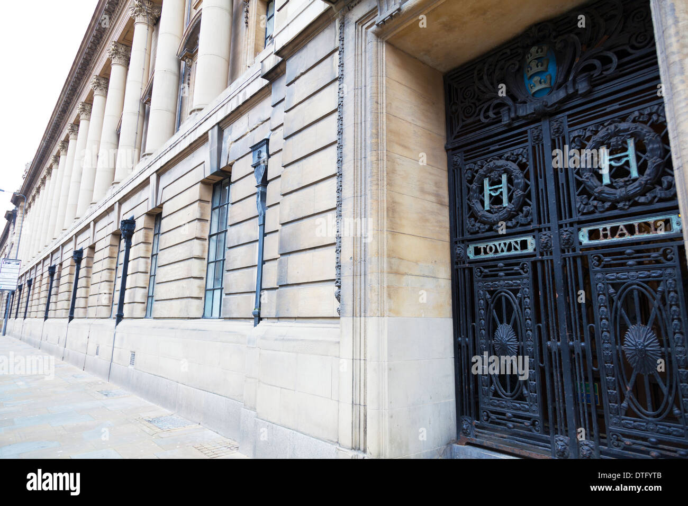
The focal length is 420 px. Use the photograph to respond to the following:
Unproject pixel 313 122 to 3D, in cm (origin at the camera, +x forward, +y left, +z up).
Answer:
(678, 49, 210)

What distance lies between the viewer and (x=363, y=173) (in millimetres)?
5684

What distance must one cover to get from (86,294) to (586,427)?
24.9 metres

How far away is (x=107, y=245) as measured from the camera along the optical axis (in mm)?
19750

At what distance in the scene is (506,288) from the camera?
5.42m

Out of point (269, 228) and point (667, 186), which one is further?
point (269, 228)

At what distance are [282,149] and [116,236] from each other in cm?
1502

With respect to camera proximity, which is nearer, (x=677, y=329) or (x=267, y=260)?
(x=677, y=329)

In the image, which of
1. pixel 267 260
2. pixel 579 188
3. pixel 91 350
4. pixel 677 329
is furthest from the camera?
pixel 91 350

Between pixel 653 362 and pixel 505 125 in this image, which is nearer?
pixel 653 362

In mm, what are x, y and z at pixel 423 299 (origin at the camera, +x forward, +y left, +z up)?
(5680, -1072, -630)

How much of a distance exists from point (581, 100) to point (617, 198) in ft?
4.28

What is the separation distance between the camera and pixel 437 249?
6.04 metres

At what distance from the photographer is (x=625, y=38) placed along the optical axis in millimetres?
4621

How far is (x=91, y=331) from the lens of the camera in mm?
18797

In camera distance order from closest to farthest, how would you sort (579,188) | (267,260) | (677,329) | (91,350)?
(677,329) → (579,188) → (267,260) → (91,350)

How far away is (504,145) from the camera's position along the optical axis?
572cm

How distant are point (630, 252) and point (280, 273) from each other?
4796 millimetres

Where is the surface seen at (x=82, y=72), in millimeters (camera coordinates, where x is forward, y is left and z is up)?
(31281, 19364, 13360)

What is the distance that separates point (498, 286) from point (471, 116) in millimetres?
2550

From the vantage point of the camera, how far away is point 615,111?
467cm

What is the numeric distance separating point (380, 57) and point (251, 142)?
4.41 m

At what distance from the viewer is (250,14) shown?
39.7ft
